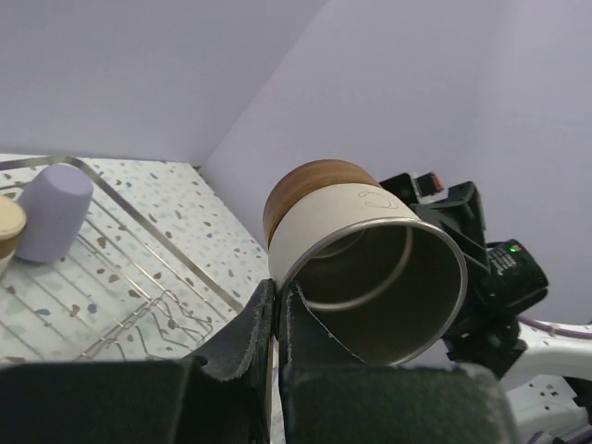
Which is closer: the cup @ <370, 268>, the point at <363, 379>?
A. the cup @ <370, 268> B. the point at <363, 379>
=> B. the point at <363, 379>
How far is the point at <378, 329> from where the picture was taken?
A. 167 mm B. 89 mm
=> A. 167 mm
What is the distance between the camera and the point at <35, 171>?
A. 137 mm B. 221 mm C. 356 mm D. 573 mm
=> D. 573 mm
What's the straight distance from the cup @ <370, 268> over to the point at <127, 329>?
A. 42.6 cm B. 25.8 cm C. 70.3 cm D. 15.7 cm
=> A. 42.6 cm
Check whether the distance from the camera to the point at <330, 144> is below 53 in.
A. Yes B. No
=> A. Yes
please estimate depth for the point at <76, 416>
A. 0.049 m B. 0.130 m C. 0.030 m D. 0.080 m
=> C. 0.030 m
